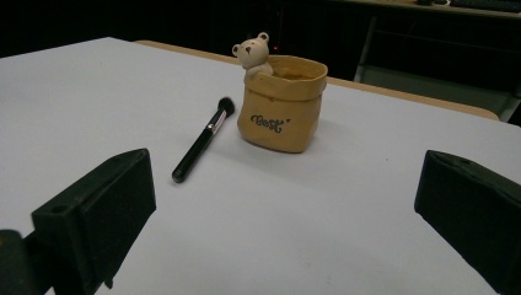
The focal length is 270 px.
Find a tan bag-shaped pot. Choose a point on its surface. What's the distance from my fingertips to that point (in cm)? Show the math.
Where the fingertips would meet: pixel (280, 162), depth ≈ 11.2 cm
Tan bag-shaped pot: pixel (277, 122), depth ≈ 24.7 cm
Forward = object depth - fingertip depth = 24.7 - 11.2 = 13.5 cm
Right of the fingertips ≈ 0.7 cm
Down from the fingertips ≈ -3.0 cm
Total distance = √(forward² + right² + down²) = √(13.5² + 0.7² + (-3.0)²) = 13.8 cm
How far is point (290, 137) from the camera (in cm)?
25.4
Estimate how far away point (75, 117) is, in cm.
31.8
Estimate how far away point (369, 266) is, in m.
0.169
